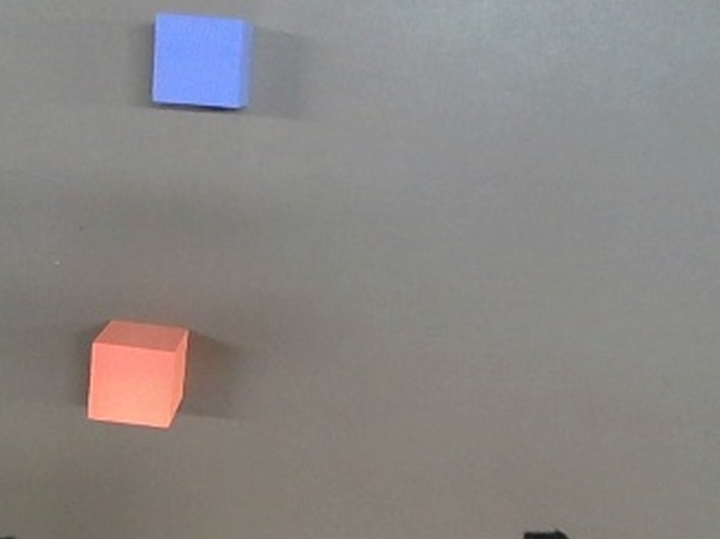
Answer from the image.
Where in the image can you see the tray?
I'd need a view that shows the tray, and this one doesn't.
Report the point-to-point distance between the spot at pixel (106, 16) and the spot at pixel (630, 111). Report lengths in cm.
approximately 39.9 cm
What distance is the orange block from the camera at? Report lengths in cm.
approximately 62.9 cm
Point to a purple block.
(203, 62)
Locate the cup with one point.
I can't find the cup in this picture.
